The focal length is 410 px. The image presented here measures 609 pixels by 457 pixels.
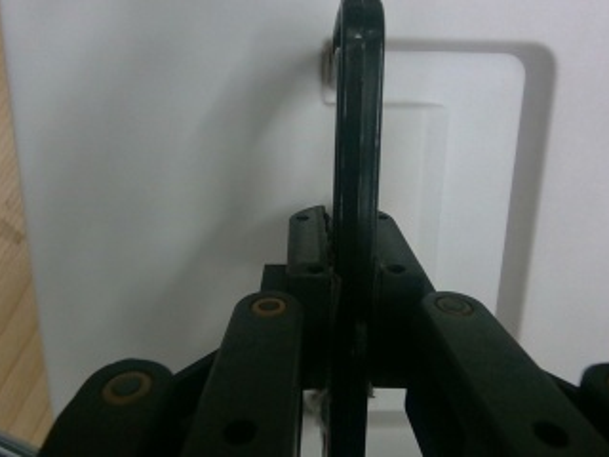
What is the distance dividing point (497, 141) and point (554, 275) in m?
0.066

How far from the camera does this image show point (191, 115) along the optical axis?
158 mm

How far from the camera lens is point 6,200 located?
0.157 meters

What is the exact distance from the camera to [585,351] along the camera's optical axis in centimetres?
19.4

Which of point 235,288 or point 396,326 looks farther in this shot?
point 235,288

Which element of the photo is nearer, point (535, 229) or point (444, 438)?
point (444, 438)

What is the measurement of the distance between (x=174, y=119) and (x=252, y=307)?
0.356ft

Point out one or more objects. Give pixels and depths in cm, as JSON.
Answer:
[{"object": "lid", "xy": [172, 143], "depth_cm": 16.0}, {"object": "handle", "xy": [358, 134], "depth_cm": 7.6}]

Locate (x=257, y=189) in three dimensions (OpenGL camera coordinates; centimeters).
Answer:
(-1.9, 1.6, -16.6)

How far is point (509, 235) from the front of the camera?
179 mm

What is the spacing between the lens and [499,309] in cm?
18.6

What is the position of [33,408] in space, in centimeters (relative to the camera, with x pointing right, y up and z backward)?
(-11.6, -7.7, -17.3)

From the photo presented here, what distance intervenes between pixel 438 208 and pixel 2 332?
0.613ft

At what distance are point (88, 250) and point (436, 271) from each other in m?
0.145

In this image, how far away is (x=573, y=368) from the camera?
0.640 feet

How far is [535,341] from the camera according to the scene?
19.0cm

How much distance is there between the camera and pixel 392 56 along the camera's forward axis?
16.1cm

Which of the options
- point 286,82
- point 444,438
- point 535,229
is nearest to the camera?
point 444,438
